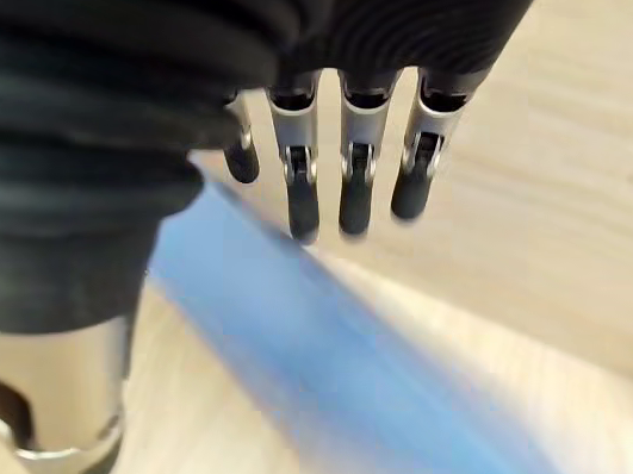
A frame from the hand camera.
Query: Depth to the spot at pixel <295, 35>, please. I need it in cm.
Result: About 6.6 cm.
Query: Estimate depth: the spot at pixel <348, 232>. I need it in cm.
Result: Close to 18.3 cm.
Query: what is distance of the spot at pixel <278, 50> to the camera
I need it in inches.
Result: I'd estimate 2.6 in.
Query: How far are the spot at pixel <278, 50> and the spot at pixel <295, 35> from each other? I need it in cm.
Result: 0.4 cm
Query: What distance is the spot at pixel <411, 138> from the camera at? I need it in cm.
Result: I'd estimate 14.5 cm.
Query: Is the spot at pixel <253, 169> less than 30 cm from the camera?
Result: yes
